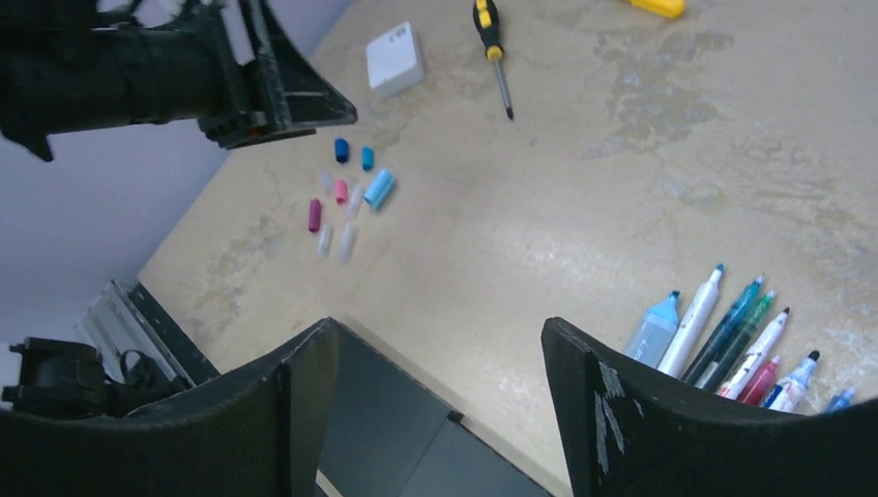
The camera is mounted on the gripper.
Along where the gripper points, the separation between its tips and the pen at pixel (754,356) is 6 cm.
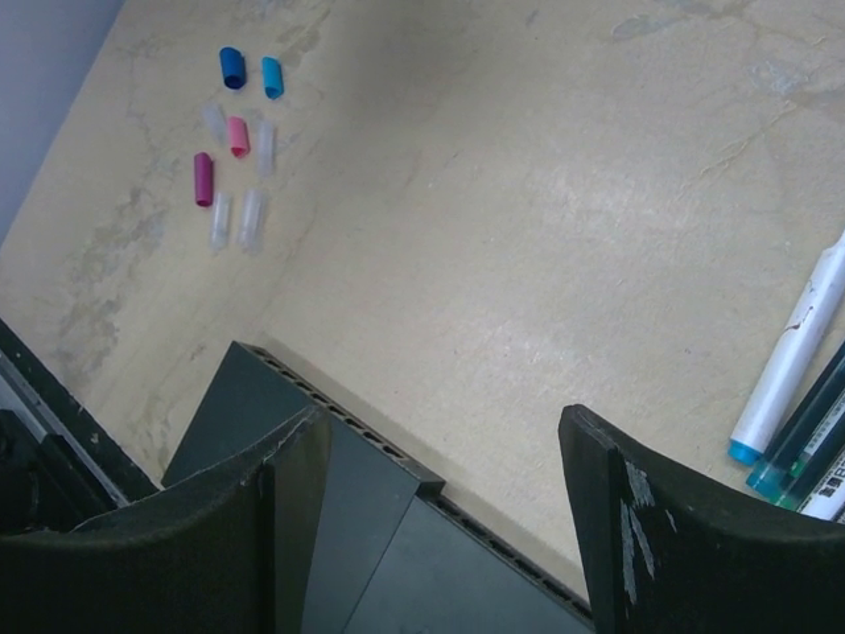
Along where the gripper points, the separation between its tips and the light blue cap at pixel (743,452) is 3 cm.
